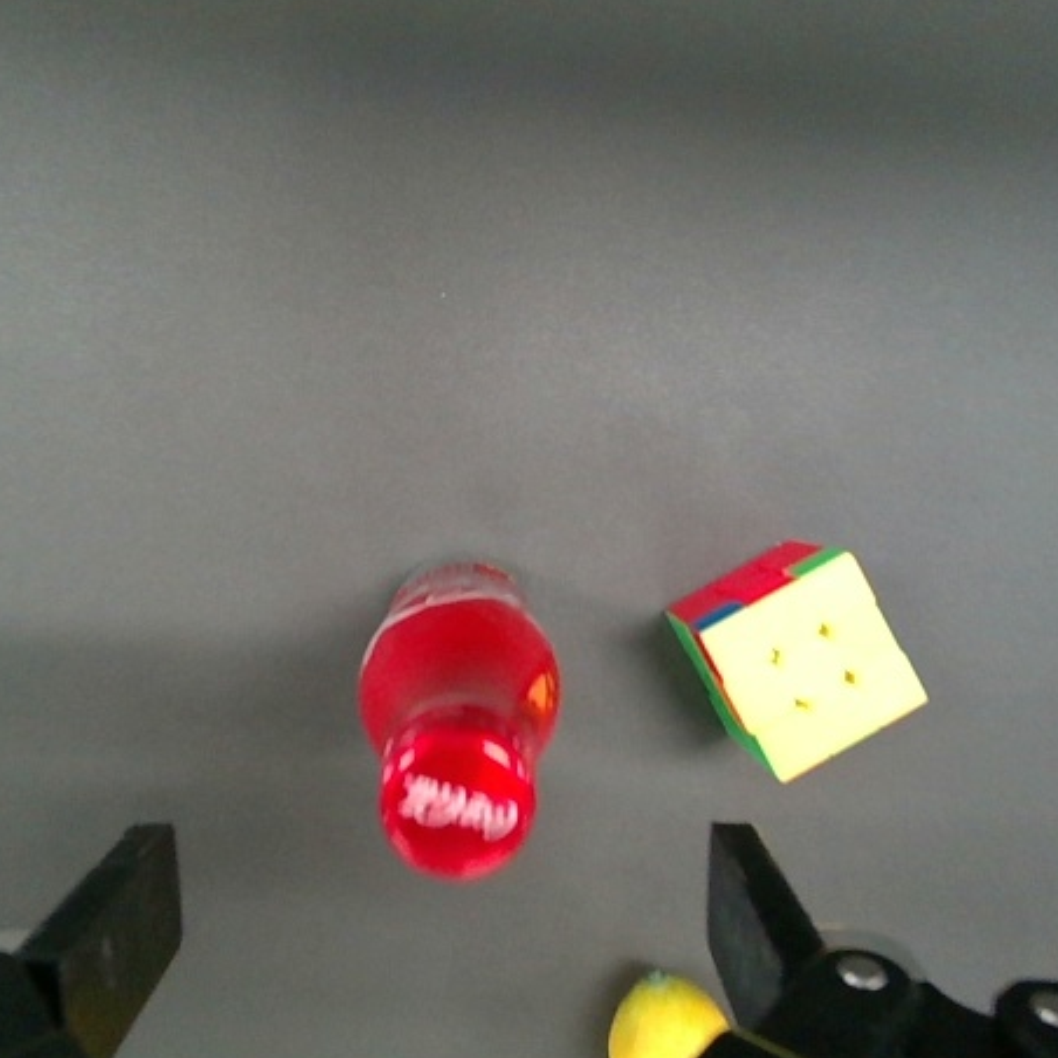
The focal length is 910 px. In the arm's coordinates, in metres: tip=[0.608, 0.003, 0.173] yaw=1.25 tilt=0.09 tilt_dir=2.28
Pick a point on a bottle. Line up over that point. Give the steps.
Bottle: at (459, 731)
Going straight down, the gripper lands at: (434, 839)
Error right in the picture ~ 0.005 m
Error up in the picture ~ 0.017 m
Picture right, in the arm's axes = (cos(yaw), sin(yaw)) = (cos(1.25), sin(1.25)) = (0.315, 0.949)
Picture up, in the arm's axes = (-sin(yaw), cos(yaw)) = (-0.949, 0.315)
Move = error right * picture right + error up * picture up = 0.005 * (0.315, 0.949) + 0.017 * (-0.949, 0.315) = (-0.015, 0.010) m
Target = tip + move = (0.608, 0.003) + (-0.015, 0.010) = (0.593, 0.013) m
Distance to move = sqrt((-0.015)**2 + 0.010**2) = 0.018 m
Lined up already (within 0.02 m)? 0.018 < 0.02, so yes
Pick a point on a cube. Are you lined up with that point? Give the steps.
Cube: at (794, 663)
Going straight down, the gripper lands at: (434, 839)
Error right in the picture ~ 0.112 m
Error up in the picture ~ 0.001 m
Picture right, in the arm's axes = (cos(yaw), sin(yaw)) = (cos(1.25), sin(1.25)) = (0.315, 0.949)
Picture up, in the arm's axes = (-sin(yaw), cos(yaw)) = (-0.949, 0.315)
Move = error right * picture right + error up * picture up = 0.112 * (0.315, 0.949) + 0.001 * (-0.949, 0.315) = (0.034, 0.107) m
Target = tip + move = (0.608, 0.003) + (0.034, 0.107) = (0.642, 0.110) m
Distance to move = sqrt(0.034**2 + 0.107**2) = 0.112 m
Lined up (within 0.02 m)? 0.112 >= 0.02, so no
